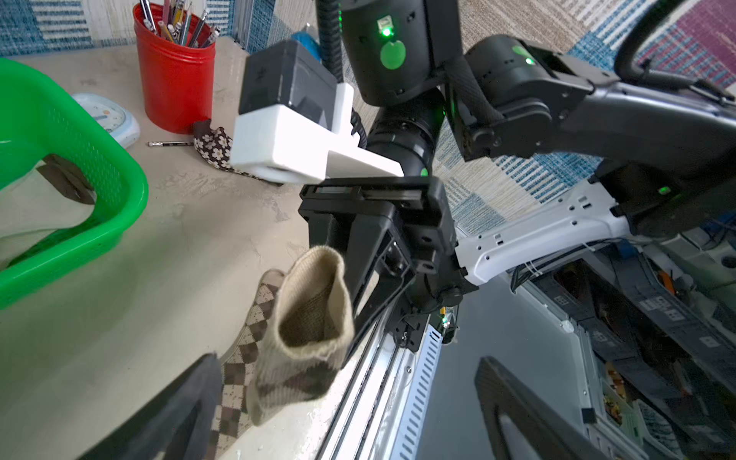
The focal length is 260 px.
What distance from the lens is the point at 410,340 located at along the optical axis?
1.492ft

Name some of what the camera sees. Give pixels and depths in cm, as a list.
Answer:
- loose pencil (168, 143): 43.9 cm

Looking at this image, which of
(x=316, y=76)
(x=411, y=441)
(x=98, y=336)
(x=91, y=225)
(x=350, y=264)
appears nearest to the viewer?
(x=316, y=76)

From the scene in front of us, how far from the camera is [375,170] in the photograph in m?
0.144

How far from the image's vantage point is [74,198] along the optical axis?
12.46 inches

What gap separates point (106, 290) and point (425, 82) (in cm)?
40.4

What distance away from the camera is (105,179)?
1.046 feet

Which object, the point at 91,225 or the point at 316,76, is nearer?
the point at 316,76

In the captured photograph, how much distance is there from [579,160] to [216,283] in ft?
2.369

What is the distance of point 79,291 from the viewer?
29.4 cm

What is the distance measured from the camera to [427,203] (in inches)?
5.87

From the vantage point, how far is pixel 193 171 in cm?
43.9

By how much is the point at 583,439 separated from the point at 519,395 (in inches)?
0.57

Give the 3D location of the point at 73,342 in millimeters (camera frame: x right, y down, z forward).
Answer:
(-299, 119, 272)

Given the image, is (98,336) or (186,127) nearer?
(98,336)

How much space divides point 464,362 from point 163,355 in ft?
1.593

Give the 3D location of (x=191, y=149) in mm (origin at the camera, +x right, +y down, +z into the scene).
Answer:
(-293, -124, 461)

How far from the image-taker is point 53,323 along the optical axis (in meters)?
0.272
